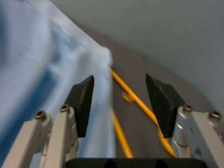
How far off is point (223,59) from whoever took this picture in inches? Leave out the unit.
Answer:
13.0
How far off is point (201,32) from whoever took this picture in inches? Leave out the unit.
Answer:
13.0
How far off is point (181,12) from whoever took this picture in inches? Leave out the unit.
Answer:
13.2
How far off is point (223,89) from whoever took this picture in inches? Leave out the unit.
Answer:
14.2
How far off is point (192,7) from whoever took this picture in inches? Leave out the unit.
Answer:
12.5
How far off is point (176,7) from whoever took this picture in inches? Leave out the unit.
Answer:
13.2
